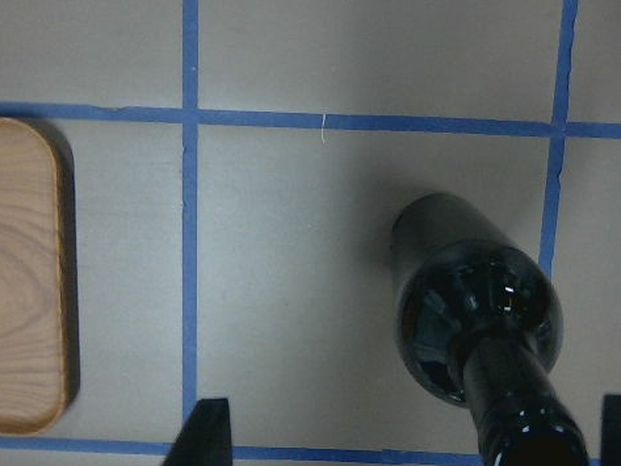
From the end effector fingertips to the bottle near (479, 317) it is 8.0 cm.
